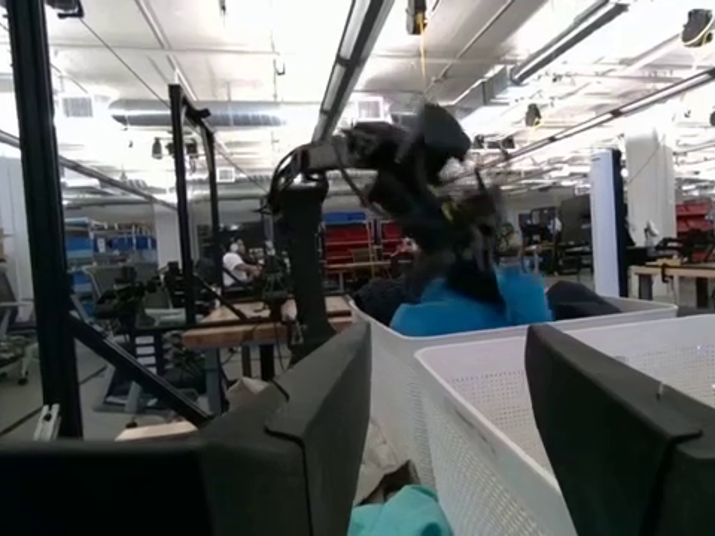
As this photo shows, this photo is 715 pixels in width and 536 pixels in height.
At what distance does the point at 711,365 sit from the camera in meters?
0.377

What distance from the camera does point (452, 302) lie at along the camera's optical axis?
1.618ft

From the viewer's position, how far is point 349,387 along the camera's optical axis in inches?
3.34

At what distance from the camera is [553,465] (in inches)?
3.44

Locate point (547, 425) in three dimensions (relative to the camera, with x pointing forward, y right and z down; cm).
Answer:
(8.9, 3.7, 3.0)

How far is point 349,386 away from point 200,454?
5.0 centimetres

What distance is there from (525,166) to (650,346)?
17.212 feet

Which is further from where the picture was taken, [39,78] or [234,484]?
[39,78]

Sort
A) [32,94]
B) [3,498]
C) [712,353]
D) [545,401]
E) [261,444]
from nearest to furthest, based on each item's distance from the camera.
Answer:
[3,498]
[261,444]
[545,401]
[712,353]
[32,94]

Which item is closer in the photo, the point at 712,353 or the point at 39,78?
the point at 712,353

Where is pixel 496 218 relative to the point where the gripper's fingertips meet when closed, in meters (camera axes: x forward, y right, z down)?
(0.408, 0.133, -0.073)

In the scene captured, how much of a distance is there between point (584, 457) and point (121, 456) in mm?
69

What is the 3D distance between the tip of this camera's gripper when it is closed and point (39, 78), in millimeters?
832

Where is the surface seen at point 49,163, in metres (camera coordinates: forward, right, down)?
(0.730, -0.441, -0.152)

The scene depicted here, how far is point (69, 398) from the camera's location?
0.735m

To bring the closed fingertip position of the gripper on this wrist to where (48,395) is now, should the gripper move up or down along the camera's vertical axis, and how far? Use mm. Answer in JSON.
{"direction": "down", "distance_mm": 165}

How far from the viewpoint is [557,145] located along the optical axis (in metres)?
5.166

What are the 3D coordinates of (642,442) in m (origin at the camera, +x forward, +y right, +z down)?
(0.060, 0.038, 0.023)

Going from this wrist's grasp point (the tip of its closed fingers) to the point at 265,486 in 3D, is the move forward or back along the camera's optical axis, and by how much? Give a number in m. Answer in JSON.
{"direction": "back", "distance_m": 0.058}

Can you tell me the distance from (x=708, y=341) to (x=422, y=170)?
31.1cm

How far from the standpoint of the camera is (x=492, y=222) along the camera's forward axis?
512 millimetres

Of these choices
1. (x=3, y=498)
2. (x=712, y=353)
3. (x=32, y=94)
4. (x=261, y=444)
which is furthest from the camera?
(x=32, y=94)

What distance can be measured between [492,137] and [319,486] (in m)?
5.598

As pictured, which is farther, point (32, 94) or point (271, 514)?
point (32, 94)

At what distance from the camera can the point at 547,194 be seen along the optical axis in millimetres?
5203

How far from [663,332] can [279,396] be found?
404mm

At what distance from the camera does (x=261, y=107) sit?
5.159 meters
